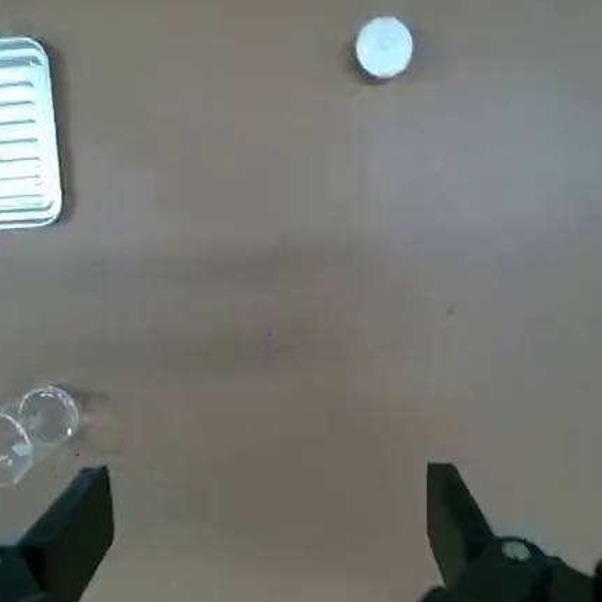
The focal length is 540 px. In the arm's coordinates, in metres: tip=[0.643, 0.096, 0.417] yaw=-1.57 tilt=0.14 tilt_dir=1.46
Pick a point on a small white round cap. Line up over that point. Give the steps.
Small white round cap: pixel (384, 49)
Going straight down, the gripper lands at: (353, 293)
Offset right in the picture ≈ 0.031 m
Offset up in the picture ≈ 0.230 m
Picture right, in the arm's axes = (cos(yaw), sin(yaw)) = (cos(-1.57), sin(-1.57)) = (0.001, -1.000)
Picture up, in the arm's axes = (-sin(yaw), cos(yaw)) = (1.000, 0.001)
Move = offset right × picture right + offset up × picture up = 0.031 × (0.001, -1.000) + 0.230 × (1.000, 0.001) = (0.230, -0.031) m
Goal = tip + move = (0.643, 0.096) + (0.230, -0.031) = (0.873, 0.065) m
Distance to move = √(0.230² + (-0.031)²) = 0.232 m
Lined up to begin with (within 0.02 m)? 0.232 ≥ 0.02, so no
